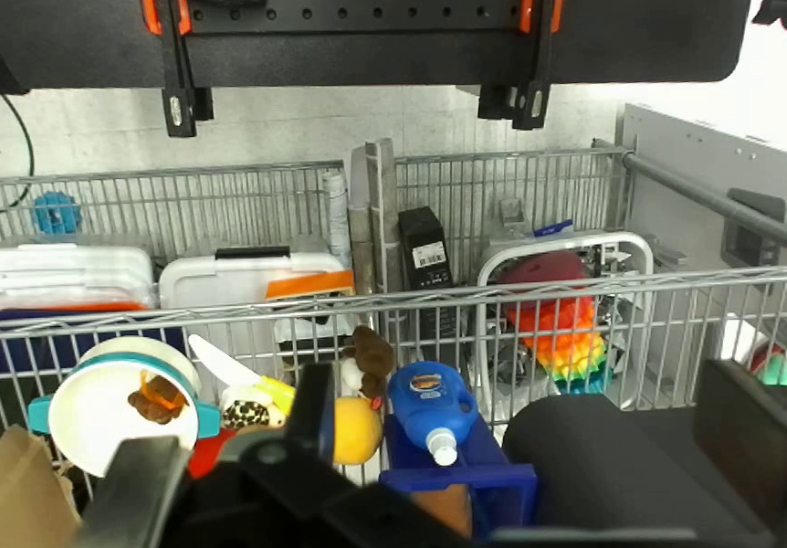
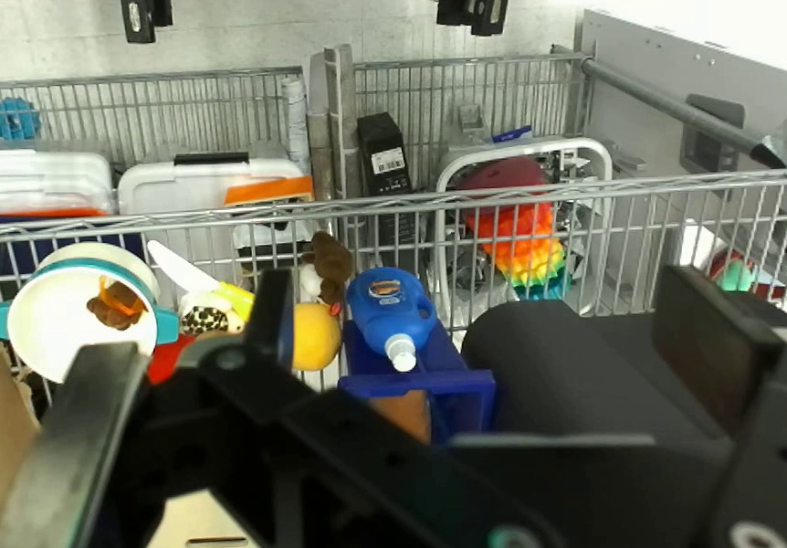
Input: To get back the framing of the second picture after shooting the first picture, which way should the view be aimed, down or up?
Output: Down.
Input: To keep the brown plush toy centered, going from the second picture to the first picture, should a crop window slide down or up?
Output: Down.
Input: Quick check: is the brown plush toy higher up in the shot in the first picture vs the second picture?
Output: No.
